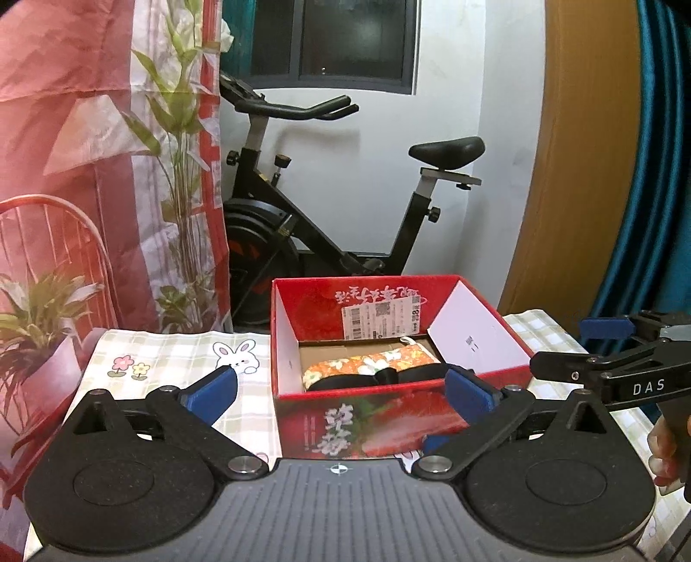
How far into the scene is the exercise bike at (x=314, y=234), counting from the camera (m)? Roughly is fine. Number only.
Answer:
1.10
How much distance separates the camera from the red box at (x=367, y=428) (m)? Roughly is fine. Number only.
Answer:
0.32
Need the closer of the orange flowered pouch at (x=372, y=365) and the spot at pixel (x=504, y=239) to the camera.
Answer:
orange flowered pouch at (x=372, y=365)
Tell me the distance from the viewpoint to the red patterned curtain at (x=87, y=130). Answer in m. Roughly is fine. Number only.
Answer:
0.36
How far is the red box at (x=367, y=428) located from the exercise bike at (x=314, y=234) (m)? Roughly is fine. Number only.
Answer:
0.86
